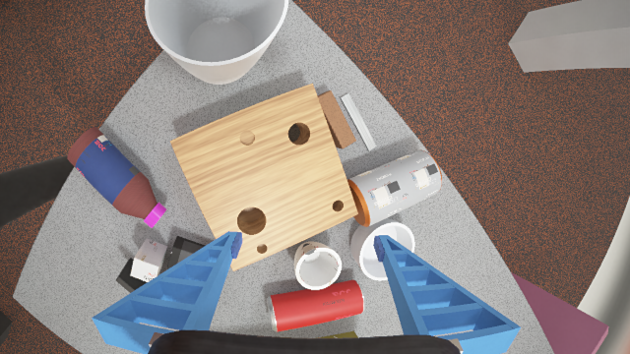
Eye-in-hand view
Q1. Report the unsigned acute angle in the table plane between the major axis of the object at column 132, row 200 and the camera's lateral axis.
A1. 46 degrees.

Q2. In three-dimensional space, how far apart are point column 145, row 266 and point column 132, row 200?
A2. 77 mm.

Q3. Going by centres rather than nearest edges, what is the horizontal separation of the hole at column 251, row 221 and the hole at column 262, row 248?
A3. 36 mm.

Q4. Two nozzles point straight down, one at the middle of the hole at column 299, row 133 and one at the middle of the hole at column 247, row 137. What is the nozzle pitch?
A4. 57 mm.

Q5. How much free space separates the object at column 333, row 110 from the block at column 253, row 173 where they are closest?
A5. 6 mm.

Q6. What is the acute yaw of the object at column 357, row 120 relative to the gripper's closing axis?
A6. 58 degrees.

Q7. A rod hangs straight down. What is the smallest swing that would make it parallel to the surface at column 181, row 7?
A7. 3 degrees.

